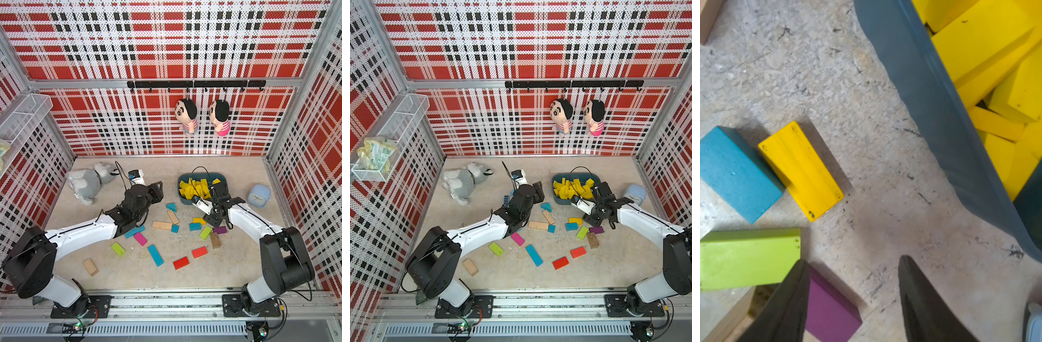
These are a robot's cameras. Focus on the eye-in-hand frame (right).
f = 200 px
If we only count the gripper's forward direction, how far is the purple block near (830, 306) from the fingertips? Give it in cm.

2.3

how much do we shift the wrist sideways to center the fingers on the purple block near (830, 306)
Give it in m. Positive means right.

-0.016

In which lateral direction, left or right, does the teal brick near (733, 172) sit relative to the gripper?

left

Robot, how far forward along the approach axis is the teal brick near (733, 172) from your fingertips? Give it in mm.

35

